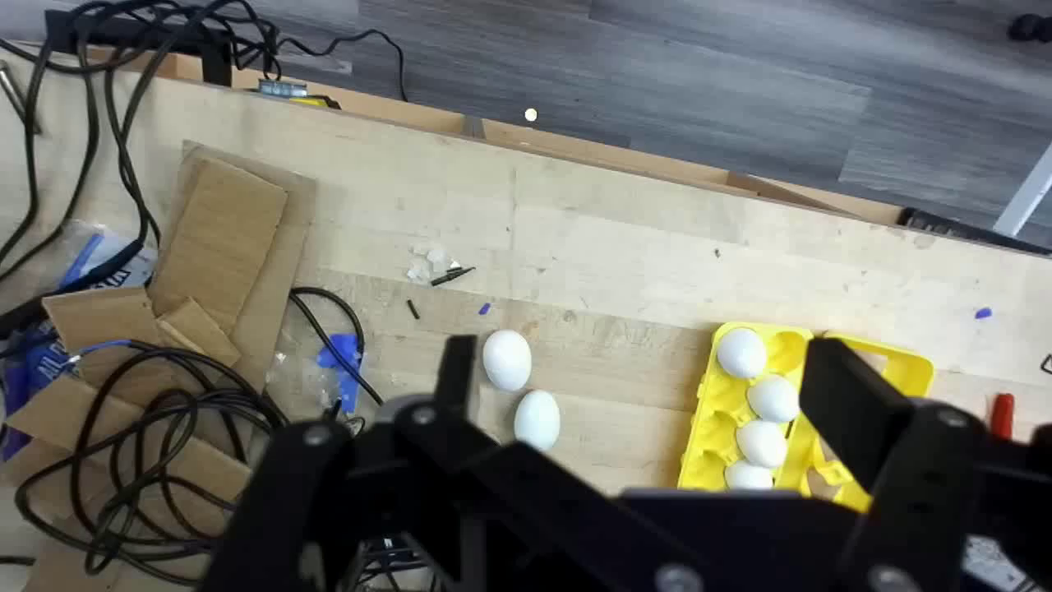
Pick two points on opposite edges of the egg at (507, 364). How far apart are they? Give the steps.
Physical size ~ 5.7 cm
Opposite edges: (507, 330), (507, 390)
Size in pixels = 390 - 330 = 60 px
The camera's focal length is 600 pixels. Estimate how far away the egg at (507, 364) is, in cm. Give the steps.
Depth = focal length * physical size / size in pixels = 600 * 5.7 / 60 = 57.0 cm
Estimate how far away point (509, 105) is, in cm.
142.0
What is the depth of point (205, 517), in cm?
58.3
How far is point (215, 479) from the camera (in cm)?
56.8
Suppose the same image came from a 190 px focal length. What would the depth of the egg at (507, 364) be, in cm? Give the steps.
Depth = focal length * physical size / size in pixels = 190 * 5.7 / 60 = 18.1 cm
